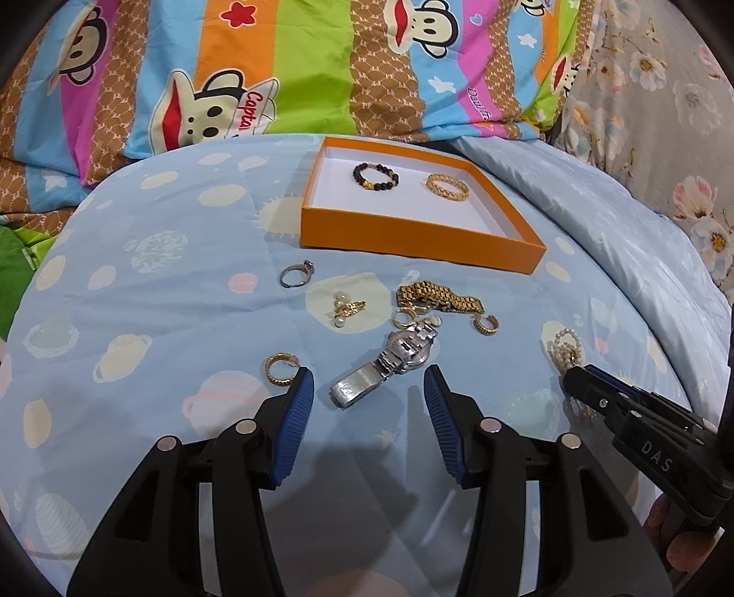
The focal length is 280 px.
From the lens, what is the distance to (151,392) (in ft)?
0.35

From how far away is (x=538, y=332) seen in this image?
0.591 ft

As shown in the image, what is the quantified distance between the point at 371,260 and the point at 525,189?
0.34 metres

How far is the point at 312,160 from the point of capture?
31.6cm

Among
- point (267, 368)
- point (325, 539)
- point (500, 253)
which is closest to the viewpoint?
point (325, 539)

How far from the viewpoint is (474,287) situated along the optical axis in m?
0.20

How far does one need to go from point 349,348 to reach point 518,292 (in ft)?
0.49

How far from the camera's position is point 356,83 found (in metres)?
0.40

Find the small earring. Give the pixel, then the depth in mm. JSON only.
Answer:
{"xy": [344, 310], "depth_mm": 164}

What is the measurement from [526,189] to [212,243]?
432mm

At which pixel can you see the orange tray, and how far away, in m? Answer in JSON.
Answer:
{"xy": [412, 238], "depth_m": 0.196}

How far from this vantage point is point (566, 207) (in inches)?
12.67

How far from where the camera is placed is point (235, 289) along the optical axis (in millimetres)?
162

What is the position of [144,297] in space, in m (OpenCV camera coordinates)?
(-0.145, 0.000, 0.142)

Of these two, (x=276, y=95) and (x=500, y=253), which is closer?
(x=500, y=253)

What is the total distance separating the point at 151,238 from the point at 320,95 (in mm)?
373

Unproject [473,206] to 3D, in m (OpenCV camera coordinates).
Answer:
(0.126, -0.108, 0.305)

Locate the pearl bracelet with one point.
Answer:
[565, 345]

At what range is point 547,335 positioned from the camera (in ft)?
0.59

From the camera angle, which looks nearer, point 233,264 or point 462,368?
point 462,368
